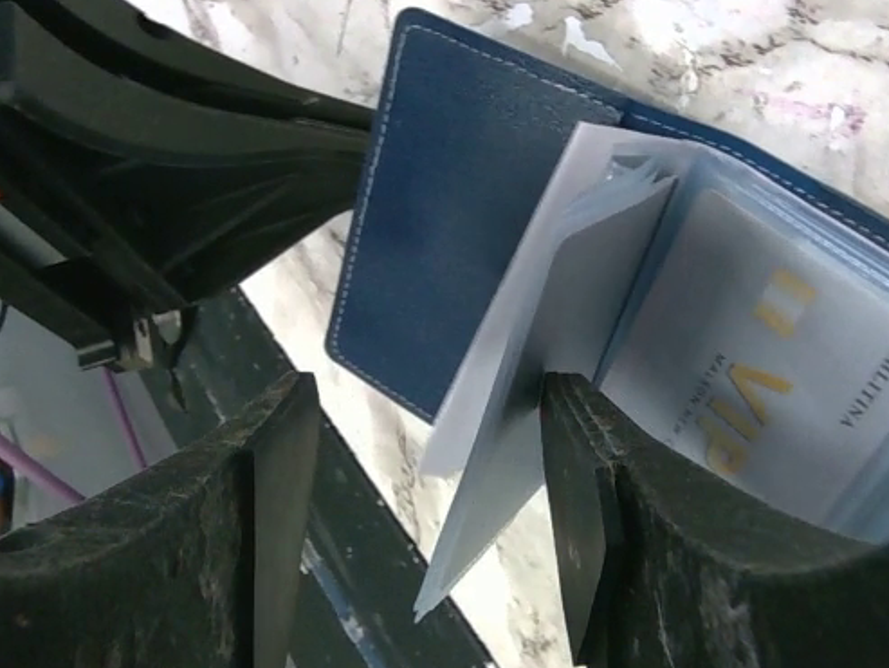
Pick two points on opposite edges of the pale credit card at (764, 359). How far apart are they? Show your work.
True size ≈ 5.2 cm
Edges: (648, 292), (888, 431)
Size in pixels = sqrt((888 - 648)^2 + (431 - 292)^2) = 277 px
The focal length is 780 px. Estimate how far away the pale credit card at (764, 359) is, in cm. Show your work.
Depth = focal length * true size / size in pixels = 780 * 5.2 / 277 = 14.6 cm
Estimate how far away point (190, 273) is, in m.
0.220
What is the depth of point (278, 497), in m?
0.111
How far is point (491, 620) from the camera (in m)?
0.248
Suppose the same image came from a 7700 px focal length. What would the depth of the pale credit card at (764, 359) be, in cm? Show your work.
Depth = focal length * true size / size in pixels = 7700 * 5.2 / 277 = 144.5 cm
